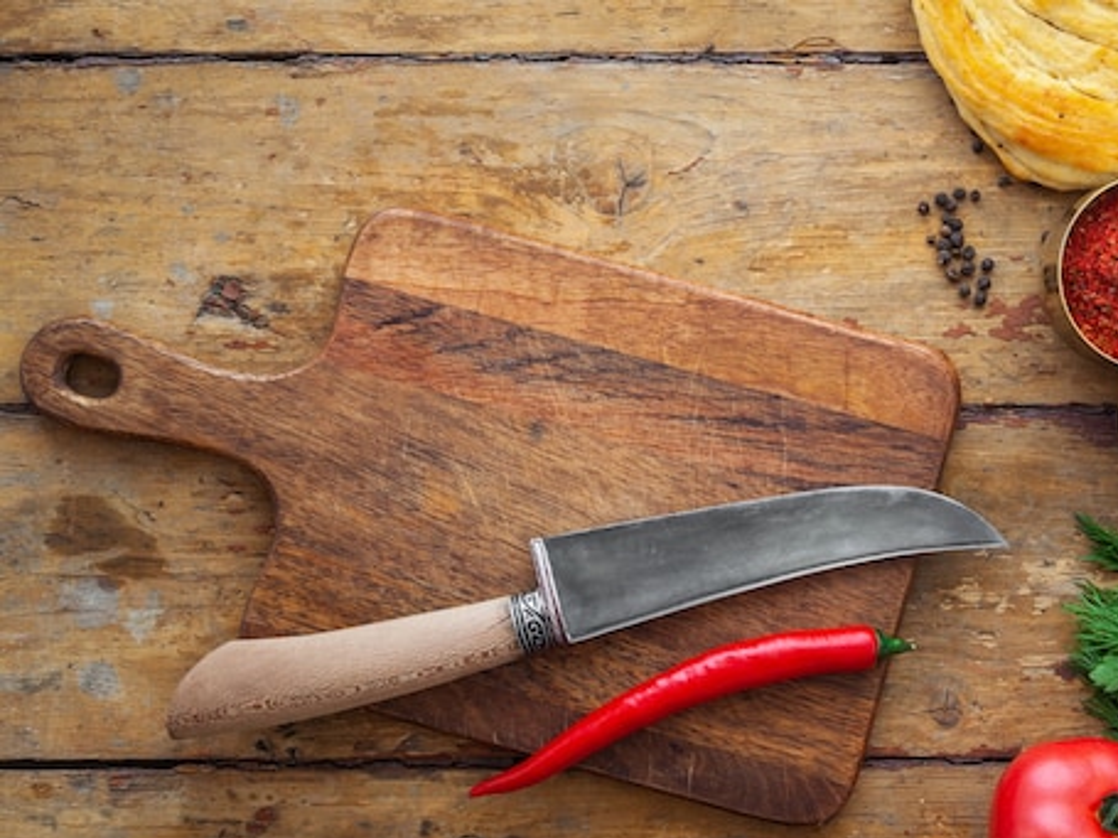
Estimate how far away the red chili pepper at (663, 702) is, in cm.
76.3
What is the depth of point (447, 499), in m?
0.779
